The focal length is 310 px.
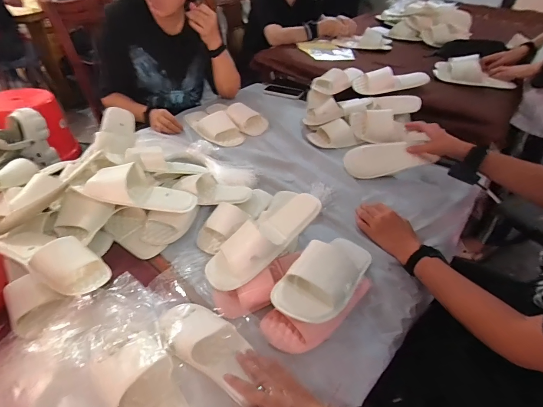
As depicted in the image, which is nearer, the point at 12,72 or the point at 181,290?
the point at 181,290

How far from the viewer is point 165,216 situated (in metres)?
0.70

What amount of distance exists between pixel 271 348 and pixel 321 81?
881 mm

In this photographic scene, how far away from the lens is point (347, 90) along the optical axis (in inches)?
41.79

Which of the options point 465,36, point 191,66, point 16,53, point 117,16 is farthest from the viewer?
point 16,53

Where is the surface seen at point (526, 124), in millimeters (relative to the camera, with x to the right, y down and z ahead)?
(821, -254, 1039)

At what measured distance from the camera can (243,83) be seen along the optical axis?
1688 mm

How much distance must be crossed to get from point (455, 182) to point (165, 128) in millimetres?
845

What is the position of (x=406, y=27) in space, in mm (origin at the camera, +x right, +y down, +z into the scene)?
(569, -747, 1366)

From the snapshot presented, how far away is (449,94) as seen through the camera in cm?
109.0

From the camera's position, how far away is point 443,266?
0.59 meters

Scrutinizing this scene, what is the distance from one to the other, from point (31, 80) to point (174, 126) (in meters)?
1.70

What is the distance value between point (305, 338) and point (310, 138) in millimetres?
629

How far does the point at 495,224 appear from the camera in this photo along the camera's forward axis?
44.83 inches

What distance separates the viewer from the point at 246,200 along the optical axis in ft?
2.46

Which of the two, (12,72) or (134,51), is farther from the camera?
(12,72)

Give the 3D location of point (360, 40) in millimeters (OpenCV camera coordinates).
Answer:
(369, -675, 1328)

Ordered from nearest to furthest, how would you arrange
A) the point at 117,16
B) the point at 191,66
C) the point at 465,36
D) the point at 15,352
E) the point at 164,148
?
the point at 15,352 < the point at 164,148 < the point at 117,16 < the point at 191,66 < the point at 465,36

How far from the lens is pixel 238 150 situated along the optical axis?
91.8 cm

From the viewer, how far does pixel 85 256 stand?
585mm

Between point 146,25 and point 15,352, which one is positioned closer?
point 15,352

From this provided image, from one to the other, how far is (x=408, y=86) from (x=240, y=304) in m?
0.81

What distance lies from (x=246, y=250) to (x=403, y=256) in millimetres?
334
